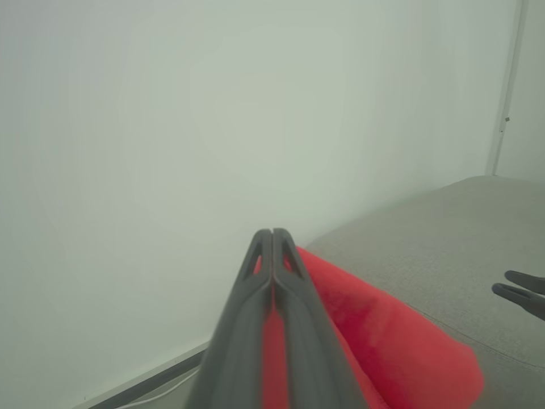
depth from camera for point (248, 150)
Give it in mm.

693 mm.

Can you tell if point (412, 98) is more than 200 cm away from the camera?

No.

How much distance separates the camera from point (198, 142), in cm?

61.8 cm.

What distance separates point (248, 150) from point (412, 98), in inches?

26.2 in.

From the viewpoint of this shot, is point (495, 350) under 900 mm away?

Yes.

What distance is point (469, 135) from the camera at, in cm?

135.6 cm.

